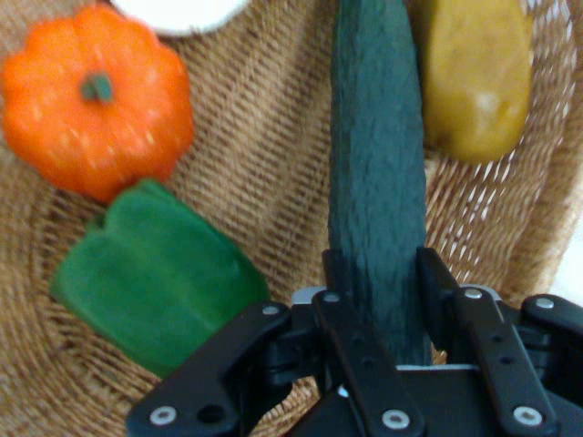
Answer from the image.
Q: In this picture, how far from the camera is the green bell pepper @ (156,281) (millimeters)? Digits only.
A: 214
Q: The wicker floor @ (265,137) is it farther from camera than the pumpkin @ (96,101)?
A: Yes.
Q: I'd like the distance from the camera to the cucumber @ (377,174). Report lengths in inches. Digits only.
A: 7.7
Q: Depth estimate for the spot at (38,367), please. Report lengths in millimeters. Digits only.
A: 260
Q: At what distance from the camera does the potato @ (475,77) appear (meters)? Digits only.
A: 0.245
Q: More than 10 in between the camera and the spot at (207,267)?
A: No.
